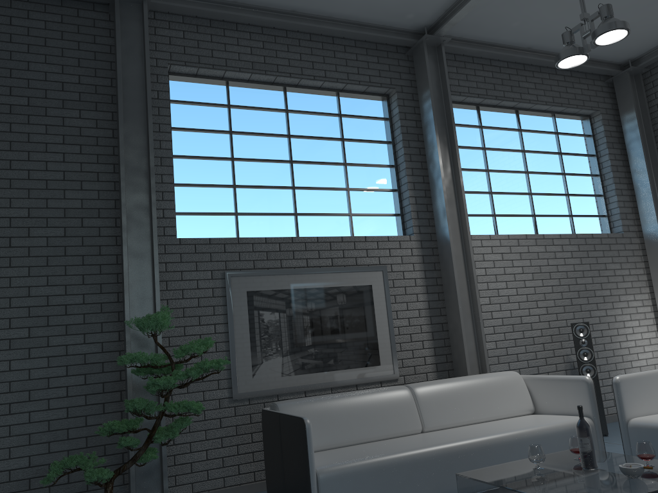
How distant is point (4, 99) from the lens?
166 inches

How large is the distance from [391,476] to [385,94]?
3.79 meters

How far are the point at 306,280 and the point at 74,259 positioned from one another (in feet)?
5.96

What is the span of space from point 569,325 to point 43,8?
5633mm

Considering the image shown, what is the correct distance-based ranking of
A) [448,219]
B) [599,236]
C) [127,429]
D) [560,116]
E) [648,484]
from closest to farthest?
[648,484] < [127,429] < [448,219] < [599,236] < [560,116]

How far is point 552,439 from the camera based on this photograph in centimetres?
385

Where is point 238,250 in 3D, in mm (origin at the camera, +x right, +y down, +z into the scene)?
(-743, 29, 4691)

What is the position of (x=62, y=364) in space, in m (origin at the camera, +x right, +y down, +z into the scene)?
(-1.88, 0.83, 4.02)

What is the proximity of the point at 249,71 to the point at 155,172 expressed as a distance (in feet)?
4.21

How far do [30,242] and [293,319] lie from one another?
2059 mm

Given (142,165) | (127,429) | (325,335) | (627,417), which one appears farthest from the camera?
(325,335)

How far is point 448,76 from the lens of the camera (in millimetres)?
5948

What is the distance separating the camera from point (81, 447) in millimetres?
3965

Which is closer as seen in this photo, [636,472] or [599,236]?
[636,472]

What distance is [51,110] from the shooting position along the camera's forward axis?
4.33 m

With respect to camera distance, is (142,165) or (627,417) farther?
(142,165)

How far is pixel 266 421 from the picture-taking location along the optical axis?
12.6 feet

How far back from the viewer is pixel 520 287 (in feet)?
18.9

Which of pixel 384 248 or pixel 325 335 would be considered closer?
pixel 325 335

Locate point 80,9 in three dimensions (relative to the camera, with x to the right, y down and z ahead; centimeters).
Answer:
(-200, -190, 457)

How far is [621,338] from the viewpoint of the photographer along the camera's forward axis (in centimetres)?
617

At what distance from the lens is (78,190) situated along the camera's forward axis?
4.29 meters

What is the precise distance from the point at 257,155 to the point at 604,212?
13.8 ft
